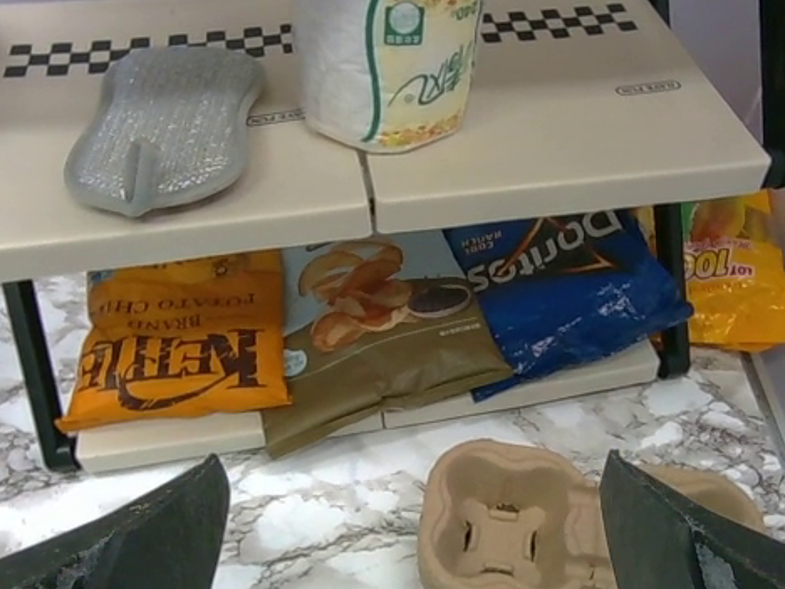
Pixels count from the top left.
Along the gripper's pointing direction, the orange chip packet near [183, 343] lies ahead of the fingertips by 27.0 centimeters.
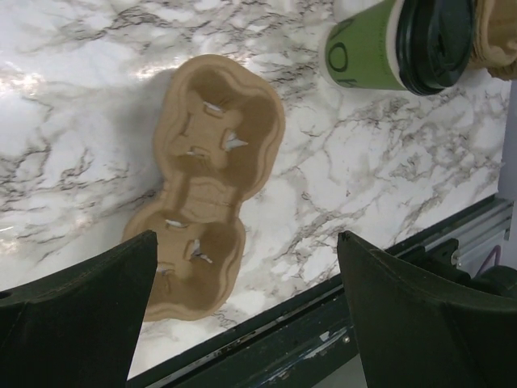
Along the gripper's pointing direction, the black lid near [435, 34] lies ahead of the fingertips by 15.8 centimeters.
